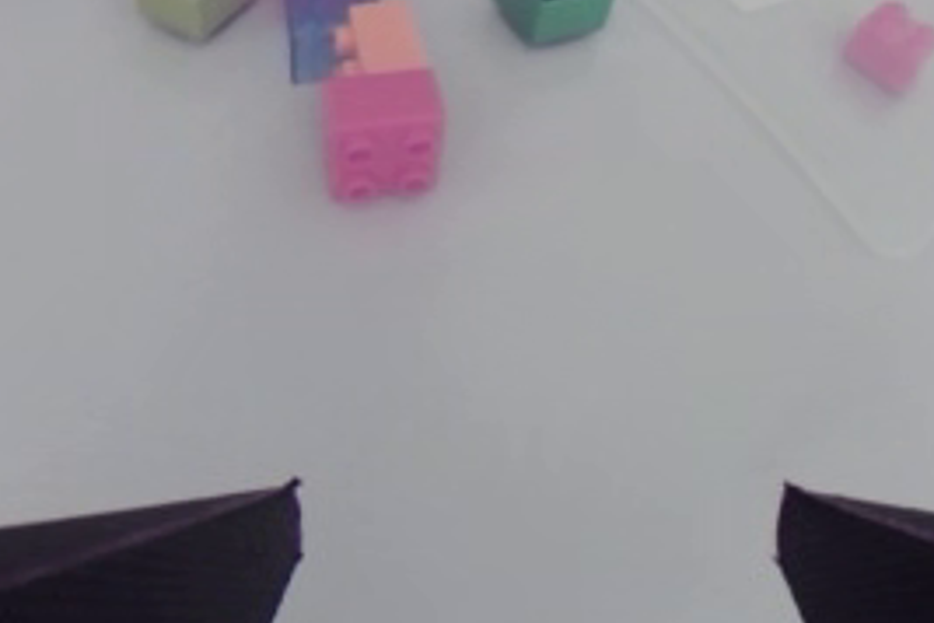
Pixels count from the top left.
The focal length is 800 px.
Let's figure out how wide the pink brick at [383, 103] is. No need to be exact. Answer: About 0.03 meters, judging by the image.
What distance separates the pink brick at [383, 103] from the camera? No need to be exact. Answer: Approximately 0.20 meters.
